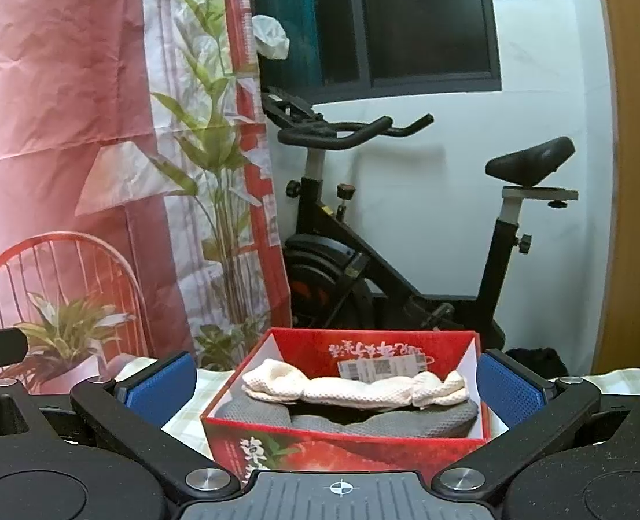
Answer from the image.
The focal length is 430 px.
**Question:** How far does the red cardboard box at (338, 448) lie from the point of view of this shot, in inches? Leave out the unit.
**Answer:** 16.0

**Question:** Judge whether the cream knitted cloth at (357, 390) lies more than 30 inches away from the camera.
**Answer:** no

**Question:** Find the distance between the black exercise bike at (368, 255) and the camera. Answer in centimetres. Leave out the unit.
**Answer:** 129.7

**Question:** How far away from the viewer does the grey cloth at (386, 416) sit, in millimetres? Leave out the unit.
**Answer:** 440

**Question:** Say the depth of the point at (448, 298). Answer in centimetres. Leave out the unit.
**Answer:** 122.0

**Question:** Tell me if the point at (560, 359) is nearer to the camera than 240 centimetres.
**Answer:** yes

